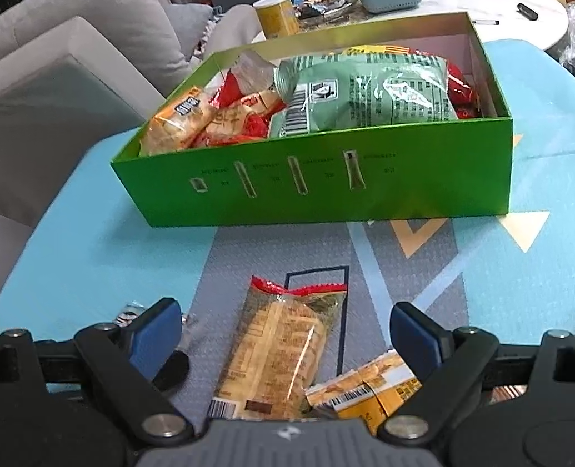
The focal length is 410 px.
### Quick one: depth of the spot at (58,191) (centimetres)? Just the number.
66.8

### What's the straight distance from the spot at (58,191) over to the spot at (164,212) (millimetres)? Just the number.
497

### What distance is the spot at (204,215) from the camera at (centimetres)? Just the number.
28.9

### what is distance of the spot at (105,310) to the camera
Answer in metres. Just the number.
0.266

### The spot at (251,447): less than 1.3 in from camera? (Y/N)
N

